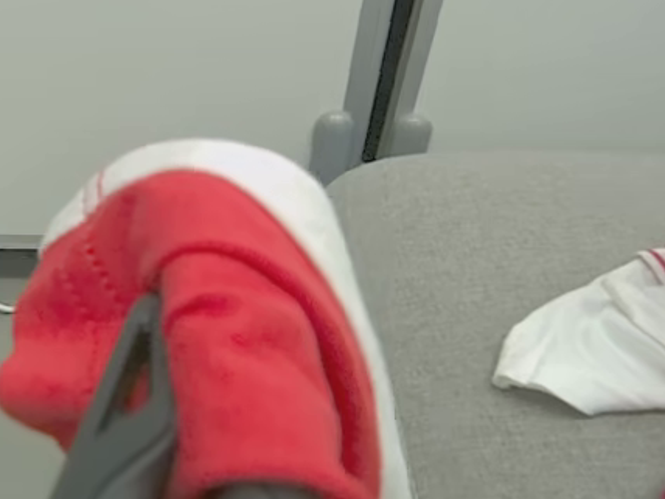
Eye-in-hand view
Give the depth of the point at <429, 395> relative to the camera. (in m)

0.340 meters.

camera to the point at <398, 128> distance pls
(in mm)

804 millimeters.

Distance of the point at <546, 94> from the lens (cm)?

81.5 centimeters.

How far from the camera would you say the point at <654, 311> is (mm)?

343 millimeters.

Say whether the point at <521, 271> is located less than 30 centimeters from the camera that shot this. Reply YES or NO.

NO.

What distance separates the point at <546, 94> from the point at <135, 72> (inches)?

16.2 inches.

